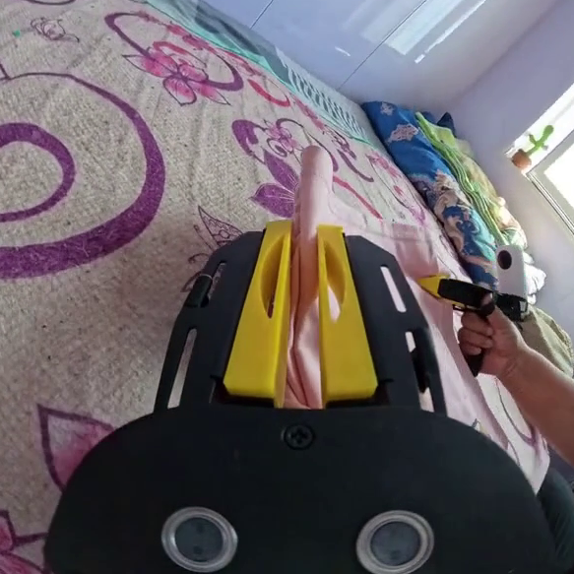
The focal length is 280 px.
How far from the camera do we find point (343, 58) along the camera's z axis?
3.318 feet

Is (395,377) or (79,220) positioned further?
(79,220)

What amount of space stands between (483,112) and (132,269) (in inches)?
78.19

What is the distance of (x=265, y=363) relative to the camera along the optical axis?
0.075 meters

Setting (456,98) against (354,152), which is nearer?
(354,152)

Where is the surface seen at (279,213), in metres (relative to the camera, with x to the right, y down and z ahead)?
(-0.009, -0.078, 0.287)

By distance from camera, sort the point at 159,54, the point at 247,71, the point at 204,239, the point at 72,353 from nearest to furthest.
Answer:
the point at 72,353, the point at 204,239, the point at 159,54, the point at 247,71

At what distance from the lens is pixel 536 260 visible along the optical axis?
41.83 inches

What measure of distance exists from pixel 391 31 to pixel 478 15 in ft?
2.046

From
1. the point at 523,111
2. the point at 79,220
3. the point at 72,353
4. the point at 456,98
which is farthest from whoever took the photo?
the point at 456,98

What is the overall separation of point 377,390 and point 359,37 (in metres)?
1.493

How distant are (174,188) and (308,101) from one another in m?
0.718

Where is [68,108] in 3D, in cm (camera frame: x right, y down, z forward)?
(-18.2, -12.8, 15.1)

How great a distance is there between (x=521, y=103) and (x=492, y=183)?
1.894 feet

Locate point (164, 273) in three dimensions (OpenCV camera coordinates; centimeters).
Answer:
(-7.6, -0.6, 16.6)

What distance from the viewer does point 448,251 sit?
0.747 m

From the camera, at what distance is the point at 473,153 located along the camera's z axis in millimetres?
1263

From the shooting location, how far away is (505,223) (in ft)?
2.894

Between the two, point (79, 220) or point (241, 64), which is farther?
point (241, 64)

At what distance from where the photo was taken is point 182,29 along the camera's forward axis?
0.380 metres

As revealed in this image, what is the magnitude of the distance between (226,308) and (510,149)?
6.098 feet

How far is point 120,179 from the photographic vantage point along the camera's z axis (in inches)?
6.63

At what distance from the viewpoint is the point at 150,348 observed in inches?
5.37
